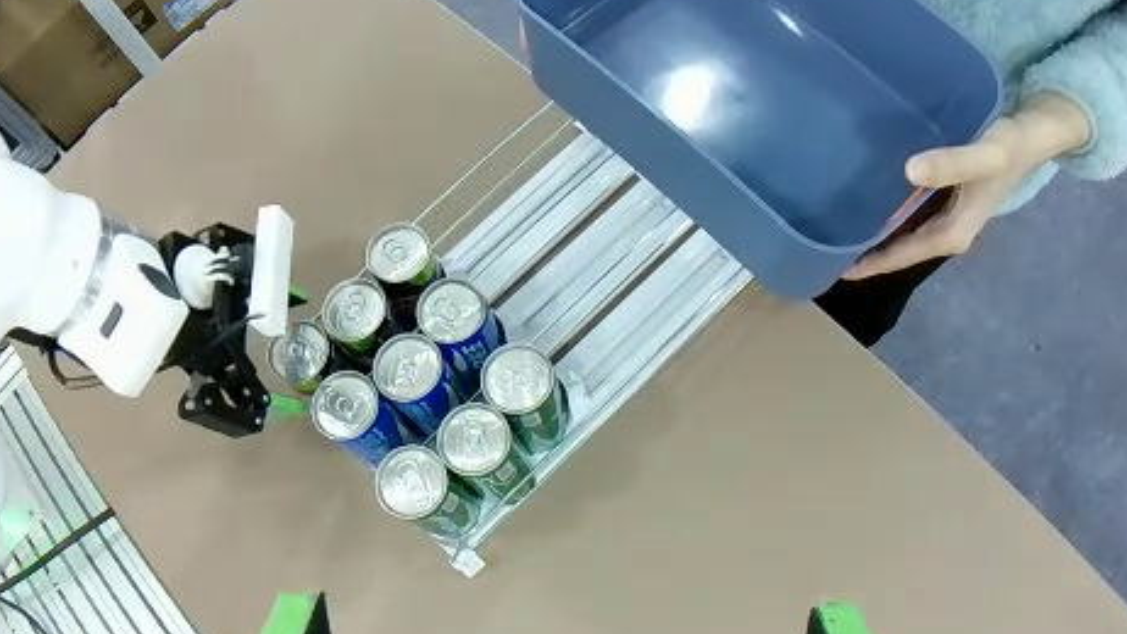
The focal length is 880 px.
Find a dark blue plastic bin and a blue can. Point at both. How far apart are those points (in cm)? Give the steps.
Dark blue plastic bin: at (762, 74), depth: about 58.8 cm
Blue can: at (350, 413), depth: about 61.8 cm
Offset across the image: about 38.1 cm
Depth offset = 61.8 - 58.8 = 3.0 cm
Total distance = sqrt(offset across the image^2 + depth offset^2) = sqrt(38.1^2 + 3.0^2) = 38.2 cm
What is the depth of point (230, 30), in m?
0.918
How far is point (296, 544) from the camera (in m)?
0.741
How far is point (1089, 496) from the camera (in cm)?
154.4
